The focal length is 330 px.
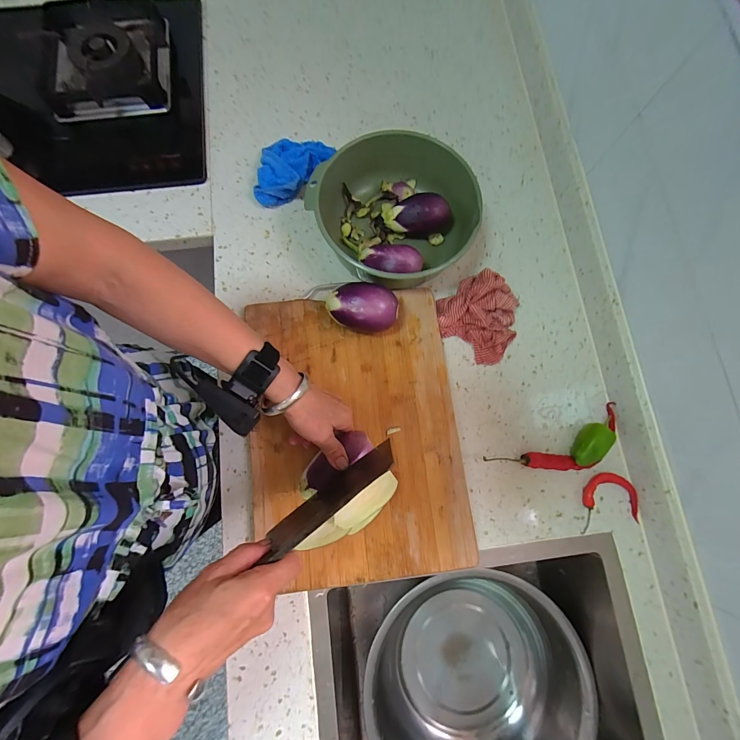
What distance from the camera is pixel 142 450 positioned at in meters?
0.28

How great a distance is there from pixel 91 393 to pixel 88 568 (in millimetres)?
131

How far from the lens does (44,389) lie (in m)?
0.20

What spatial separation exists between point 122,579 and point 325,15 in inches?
37.37

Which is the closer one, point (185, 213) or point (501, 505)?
point (501, 505)

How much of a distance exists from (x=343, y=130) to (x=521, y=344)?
0.48 metres

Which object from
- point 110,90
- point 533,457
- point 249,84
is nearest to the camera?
point 533,457

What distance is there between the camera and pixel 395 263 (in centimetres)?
46.4

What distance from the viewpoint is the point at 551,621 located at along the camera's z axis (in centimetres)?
52.5

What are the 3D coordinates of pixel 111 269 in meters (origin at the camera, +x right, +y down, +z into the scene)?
(-0.209, -0.082, 0.265)

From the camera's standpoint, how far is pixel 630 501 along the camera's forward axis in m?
0.46

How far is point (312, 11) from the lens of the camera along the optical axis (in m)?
0.64

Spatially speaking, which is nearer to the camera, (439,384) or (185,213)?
(439,384)

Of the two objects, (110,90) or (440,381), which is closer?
(440,381)

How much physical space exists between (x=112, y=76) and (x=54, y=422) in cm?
68.7

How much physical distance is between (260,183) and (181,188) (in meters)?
0.15

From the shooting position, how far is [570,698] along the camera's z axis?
50.9 centimetres

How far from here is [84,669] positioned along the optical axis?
8.66 inches

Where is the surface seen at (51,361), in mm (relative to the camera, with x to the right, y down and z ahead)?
(-196, -5, 201)

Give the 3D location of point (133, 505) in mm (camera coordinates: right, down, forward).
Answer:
(-197, 113, 272)

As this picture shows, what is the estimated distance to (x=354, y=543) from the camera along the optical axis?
1.408 ft

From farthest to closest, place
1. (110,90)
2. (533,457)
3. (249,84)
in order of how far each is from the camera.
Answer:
(249,84), (110,90), (533,457)

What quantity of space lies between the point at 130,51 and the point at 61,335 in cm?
71.3
